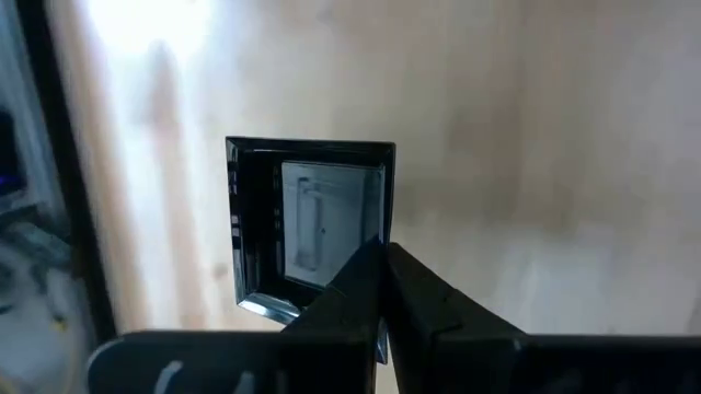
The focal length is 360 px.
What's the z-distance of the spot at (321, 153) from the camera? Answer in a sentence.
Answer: The camera is 11.4 cm from the spot at (321, 153).
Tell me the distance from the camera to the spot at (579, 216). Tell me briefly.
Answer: Somewhere near 11.2 cm.
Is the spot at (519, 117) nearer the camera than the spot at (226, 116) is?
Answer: Yes.
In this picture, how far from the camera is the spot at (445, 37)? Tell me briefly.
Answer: About 11.5 cm.
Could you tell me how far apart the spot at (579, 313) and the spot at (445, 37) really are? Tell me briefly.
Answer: Around 10.3 cm.
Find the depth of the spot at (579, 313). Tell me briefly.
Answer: Approximately 12.0 cm.
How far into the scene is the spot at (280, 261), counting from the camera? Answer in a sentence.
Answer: Its depth is about 13.6 cm.
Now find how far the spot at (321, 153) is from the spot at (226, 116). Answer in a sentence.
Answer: My estimate is 7.4 cm.
